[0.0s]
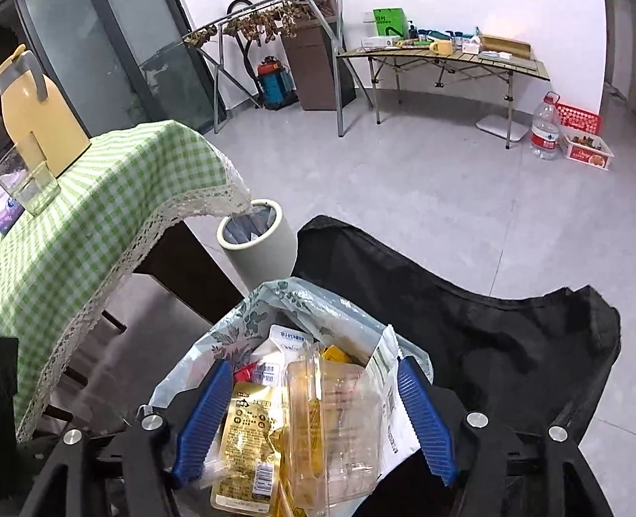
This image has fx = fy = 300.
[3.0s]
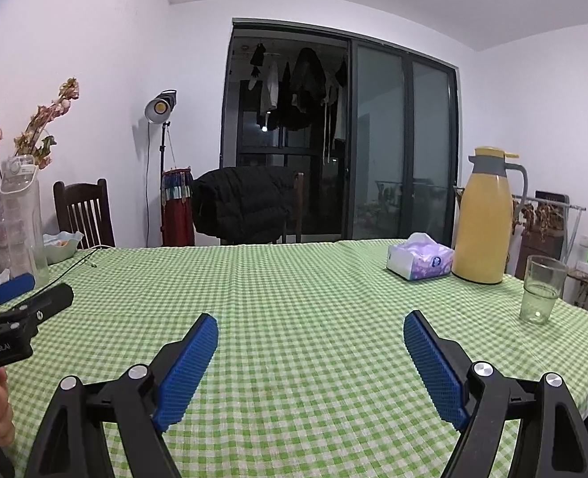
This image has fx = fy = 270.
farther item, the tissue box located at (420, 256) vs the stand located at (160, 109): the stand
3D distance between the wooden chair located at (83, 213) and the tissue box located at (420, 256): 1.134 m
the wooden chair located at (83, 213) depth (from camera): 0.828 m
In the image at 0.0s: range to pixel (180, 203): 0.325 m
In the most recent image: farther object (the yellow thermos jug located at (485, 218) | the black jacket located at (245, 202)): the black jacket
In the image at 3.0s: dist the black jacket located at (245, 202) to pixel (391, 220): 1.675 m
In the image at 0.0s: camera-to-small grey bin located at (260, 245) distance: 0.795 m
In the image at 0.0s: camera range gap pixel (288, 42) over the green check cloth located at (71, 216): 1.455 m
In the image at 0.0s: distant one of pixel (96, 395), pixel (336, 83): pixel (336, 83)
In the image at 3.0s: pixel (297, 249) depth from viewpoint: 0.776 m
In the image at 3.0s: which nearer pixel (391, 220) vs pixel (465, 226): pixel (465, 226)
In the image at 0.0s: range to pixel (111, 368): 0.979 m
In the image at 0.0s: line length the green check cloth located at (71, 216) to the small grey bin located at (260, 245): 0.592 m
